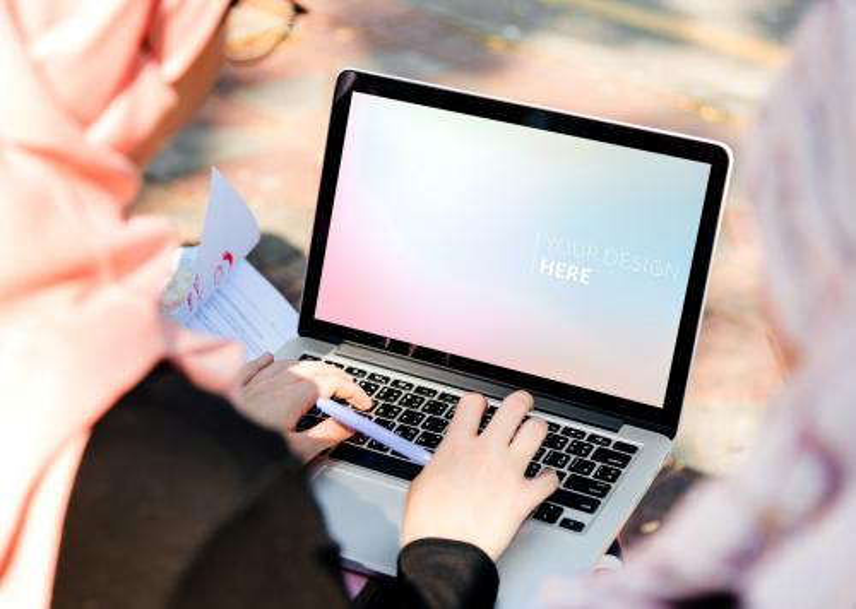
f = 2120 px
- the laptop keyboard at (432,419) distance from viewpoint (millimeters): 1642
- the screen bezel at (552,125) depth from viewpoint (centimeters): 166.4
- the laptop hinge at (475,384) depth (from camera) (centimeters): 168.3
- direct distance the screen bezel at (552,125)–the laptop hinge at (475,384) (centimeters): 21.3
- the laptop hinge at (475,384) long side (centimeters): 23.1
